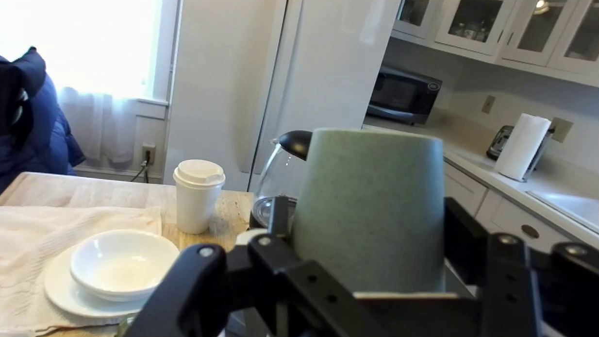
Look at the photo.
The camera's distance to the cup at x=377, y=159 comes out to 13 cm.
The camera's distance to the spot at x=67, y=138 comes out to 149 cm.
The camera's distance to the spot at x=39, y=199 comes out to 63 cm.
The camera's distance to the spot at x=501, y=173 comes out to 174 cm.
The camera's distance to the spot at x=255, y=88 comes out to 158 cm.
